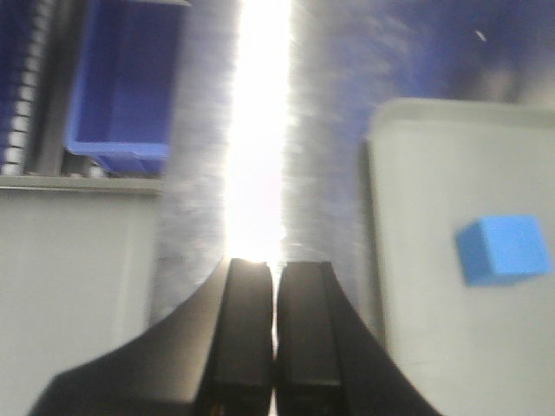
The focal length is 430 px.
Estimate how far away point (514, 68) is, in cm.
36.8
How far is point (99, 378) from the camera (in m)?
0.063
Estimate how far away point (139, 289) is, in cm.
96.9
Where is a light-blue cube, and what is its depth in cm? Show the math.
Position in the image: (501, 247)
Endpoints: (493, 216), (511, 283)
Size in pixels = √((511 − 493)² + (283 − 216)²) = 69 px
Physical size ≈ 4.3 cm
Depth = focal length × physical size / size in pixels = 430 × 4.3 / 69 = 26.8 cm
